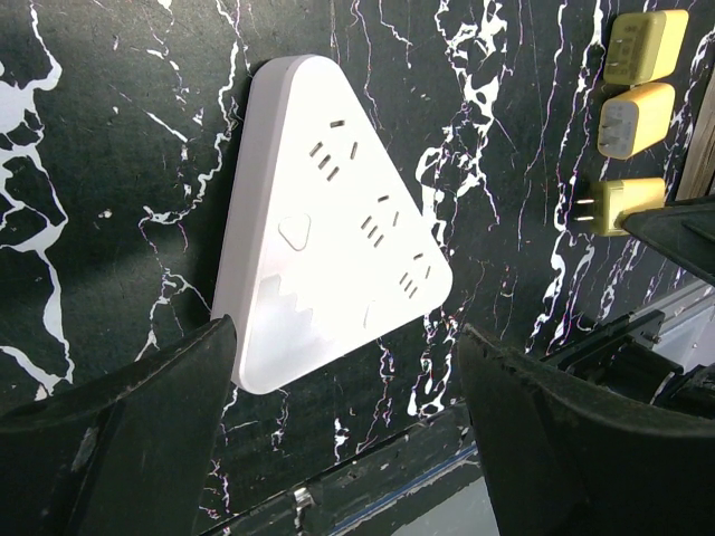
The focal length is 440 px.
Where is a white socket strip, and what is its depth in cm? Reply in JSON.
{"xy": [333, 261], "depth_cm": 18.6}
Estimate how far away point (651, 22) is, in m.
0.263
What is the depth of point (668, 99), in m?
0.302
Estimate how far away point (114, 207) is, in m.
0.169
